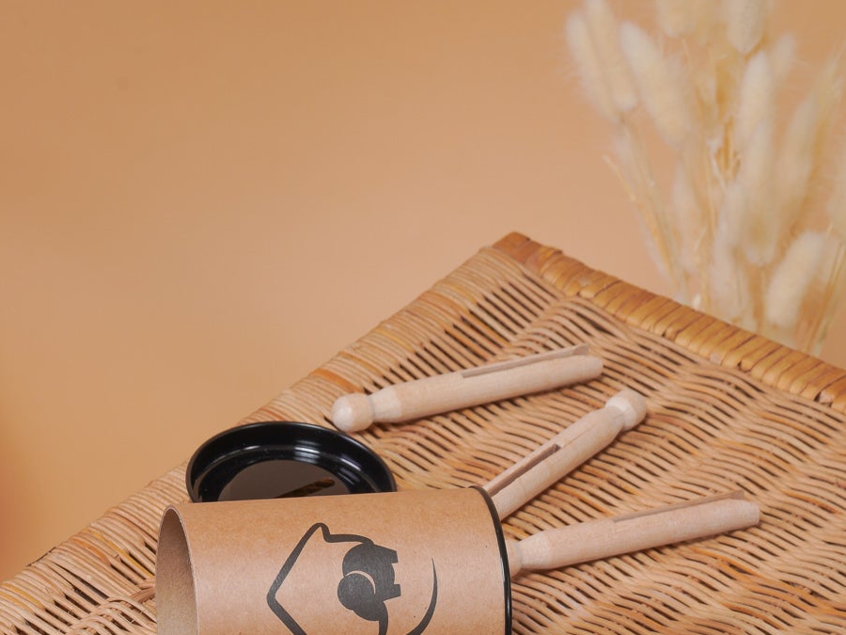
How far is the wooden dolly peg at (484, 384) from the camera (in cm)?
226.8
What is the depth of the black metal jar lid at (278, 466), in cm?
220.6
